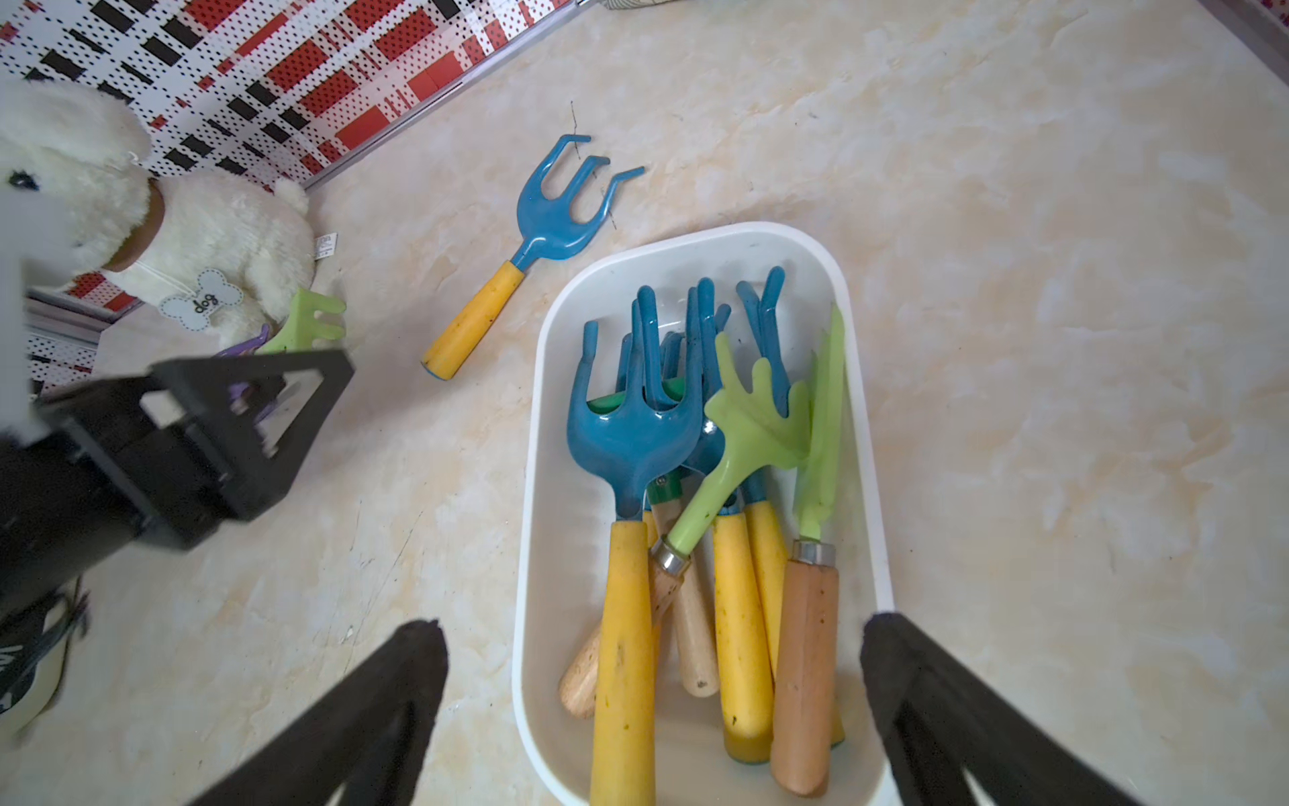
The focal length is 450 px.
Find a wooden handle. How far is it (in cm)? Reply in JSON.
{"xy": [807, 639], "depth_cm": 18.6}
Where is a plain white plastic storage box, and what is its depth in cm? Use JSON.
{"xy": [736, 253], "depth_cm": 24.1}
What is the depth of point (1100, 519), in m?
0.202
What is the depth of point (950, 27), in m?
0.295
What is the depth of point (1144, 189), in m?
0.231
